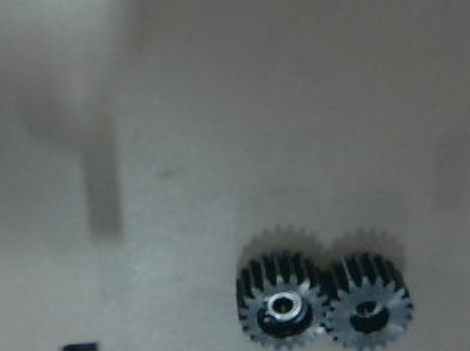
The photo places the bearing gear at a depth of 7 in.
